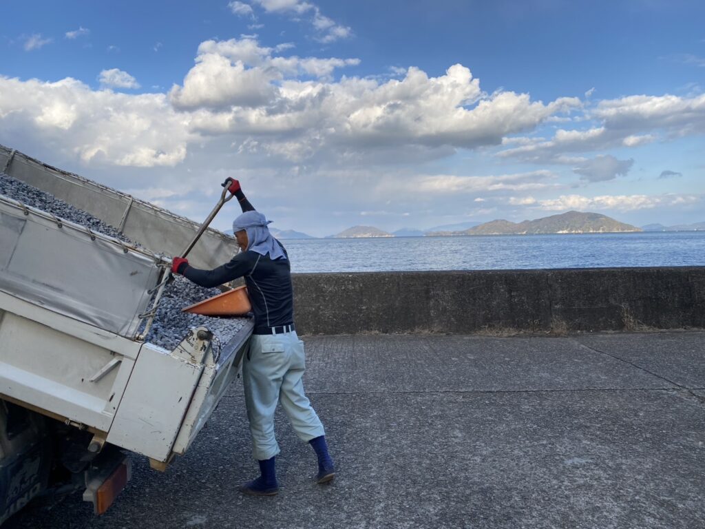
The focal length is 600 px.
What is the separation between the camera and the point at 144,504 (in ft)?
11.6

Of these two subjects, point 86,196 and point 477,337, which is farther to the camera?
point 477,337

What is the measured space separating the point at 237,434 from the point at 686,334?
20.4ft

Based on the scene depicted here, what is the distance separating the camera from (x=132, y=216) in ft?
15.9

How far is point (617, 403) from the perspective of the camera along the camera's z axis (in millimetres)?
5258

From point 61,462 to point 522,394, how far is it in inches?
157

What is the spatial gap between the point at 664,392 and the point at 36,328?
5195 millimetres

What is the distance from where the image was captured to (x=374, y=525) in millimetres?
3311

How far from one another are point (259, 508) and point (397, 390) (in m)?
2.40

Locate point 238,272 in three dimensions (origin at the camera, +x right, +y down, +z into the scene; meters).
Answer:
(-0.67, 0.05, 3.55)

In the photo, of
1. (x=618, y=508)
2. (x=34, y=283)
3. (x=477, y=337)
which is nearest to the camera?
(x=34, y=283)

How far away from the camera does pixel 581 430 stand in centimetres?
463

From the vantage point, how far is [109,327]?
2.65 meters

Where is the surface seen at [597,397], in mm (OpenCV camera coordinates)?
(2202, 1199, 5426)

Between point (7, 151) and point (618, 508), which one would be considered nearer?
point (618, 508)

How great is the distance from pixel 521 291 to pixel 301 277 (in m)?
2.99

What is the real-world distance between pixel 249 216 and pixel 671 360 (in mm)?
5250

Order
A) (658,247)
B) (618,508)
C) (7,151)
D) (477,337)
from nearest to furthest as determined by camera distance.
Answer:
(618,508) < (7,151) < (477,337) < (658,247)

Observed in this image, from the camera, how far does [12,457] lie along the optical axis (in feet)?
8.54

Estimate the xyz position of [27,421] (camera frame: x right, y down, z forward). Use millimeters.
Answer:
(-1481, 718, 2750)

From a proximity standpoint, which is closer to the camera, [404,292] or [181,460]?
[181,460]

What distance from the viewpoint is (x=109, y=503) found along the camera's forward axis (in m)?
2.89

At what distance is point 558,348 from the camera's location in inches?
290
